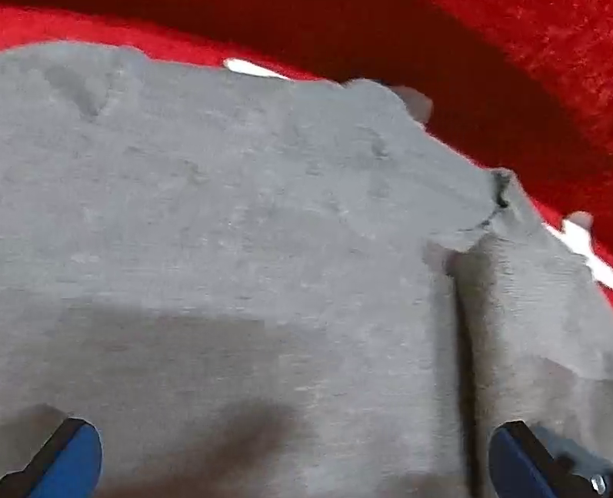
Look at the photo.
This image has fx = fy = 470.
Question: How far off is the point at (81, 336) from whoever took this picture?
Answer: Roughly 134 mm from the viewpoint.

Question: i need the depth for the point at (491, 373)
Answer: The point at (491, 373) sits about 192 mm away.

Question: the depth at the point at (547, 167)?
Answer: That's 274 mm.

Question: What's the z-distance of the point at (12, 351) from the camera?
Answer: The depth is 122 mm.

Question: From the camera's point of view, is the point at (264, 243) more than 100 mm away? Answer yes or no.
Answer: yes

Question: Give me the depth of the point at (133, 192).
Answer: The camera is 159 mm from the point at (133, 192).

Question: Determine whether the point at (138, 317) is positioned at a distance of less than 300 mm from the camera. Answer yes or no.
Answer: yes

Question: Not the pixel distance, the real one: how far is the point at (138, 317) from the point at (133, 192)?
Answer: I get 45 mm.

